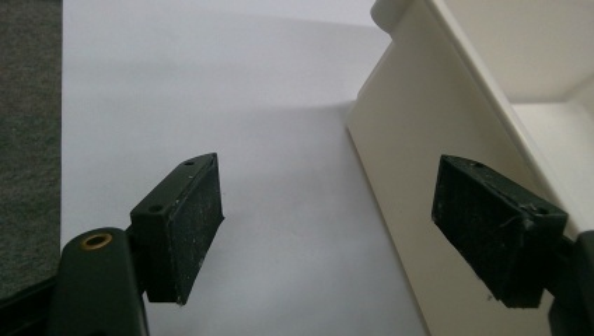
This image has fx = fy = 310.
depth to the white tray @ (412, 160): 14.1 cm.
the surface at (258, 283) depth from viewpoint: 13.7 cm.
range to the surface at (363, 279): 15.3 cm.
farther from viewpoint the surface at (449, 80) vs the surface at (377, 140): The surface at (377, 140).
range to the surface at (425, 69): 12.3 cm.
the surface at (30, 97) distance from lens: 80.9 cm.
